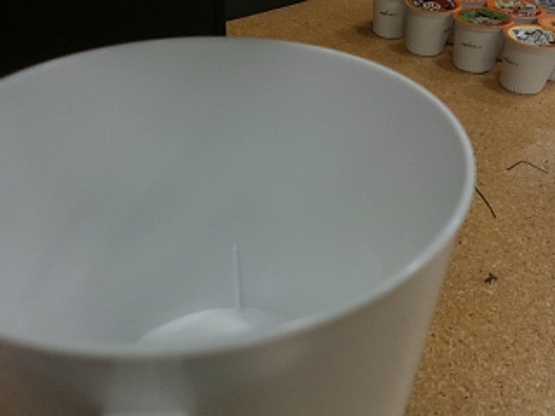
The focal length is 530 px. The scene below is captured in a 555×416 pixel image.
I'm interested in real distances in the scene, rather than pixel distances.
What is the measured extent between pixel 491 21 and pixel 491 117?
0.10 metres

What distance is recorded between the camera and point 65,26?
168mm

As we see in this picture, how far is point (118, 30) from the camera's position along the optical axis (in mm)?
180

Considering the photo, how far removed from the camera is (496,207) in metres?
0.32

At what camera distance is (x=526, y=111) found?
0.42m

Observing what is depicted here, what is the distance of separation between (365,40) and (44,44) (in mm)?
401

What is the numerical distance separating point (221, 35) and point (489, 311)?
17.6cm

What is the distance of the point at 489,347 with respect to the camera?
0.782ft

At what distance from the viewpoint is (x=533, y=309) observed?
0.26m

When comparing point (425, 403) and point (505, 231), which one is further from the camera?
point (505, 231)

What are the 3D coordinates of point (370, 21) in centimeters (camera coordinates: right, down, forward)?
(8.8, -19.5, 56.1)

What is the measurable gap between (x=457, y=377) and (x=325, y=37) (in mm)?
381

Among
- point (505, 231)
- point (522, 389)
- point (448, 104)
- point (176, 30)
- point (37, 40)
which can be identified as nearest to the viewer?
point (37, 40)

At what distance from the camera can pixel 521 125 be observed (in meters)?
0.40

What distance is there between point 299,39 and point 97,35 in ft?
1.20

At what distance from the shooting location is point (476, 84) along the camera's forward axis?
45.4 cm

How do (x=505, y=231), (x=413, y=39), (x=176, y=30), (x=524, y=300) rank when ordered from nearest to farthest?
1. (x=176, y=30)
2. (x=524, y=300)
3. (x=505, y=231)
4. (x=413, y=39)

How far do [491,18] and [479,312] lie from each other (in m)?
0.31

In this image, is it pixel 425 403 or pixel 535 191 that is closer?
pixel 425 403

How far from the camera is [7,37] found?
15.8 centimetres

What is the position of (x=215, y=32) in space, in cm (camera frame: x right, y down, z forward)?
(-2.7, -6.8, 20.7)

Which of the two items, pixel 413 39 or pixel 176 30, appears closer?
pixel 176 30

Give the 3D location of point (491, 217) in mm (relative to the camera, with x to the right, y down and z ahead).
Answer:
(120, 6, 313)
